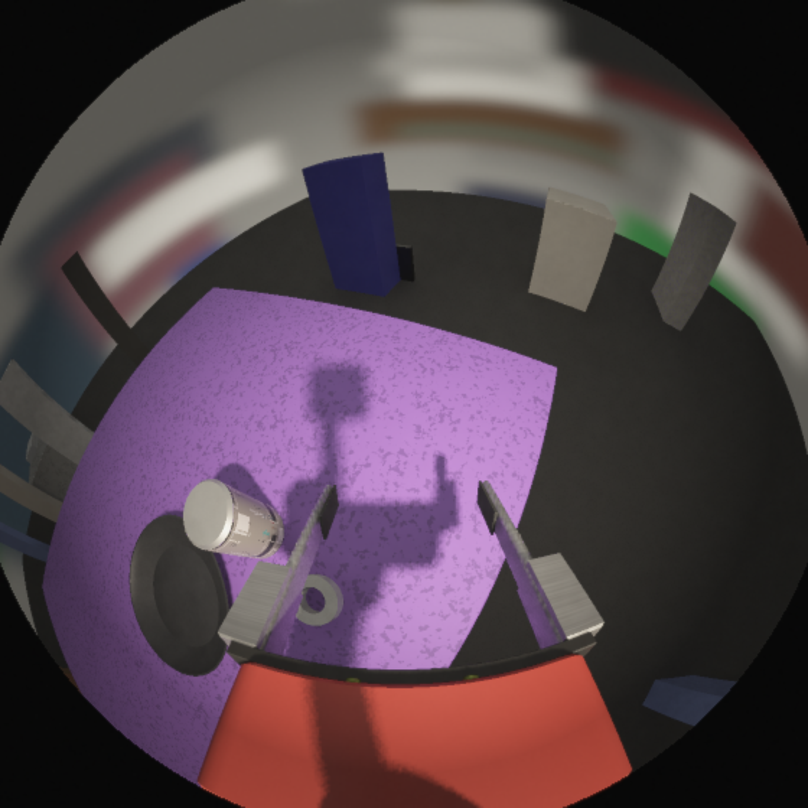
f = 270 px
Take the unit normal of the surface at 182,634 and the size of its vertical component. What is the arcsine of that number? 88 deg
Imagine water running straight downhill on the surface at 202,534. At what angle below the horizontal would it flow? 0 deg
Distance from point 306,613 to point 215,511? 14.6 centimeters
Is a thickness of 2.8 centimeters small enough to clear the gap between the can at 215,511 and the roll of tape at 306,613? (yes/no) yes
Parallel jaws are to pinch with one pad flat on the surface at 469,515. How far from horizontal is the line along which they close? 90 deg
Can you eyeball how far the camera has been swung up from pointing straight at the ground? 33 deg
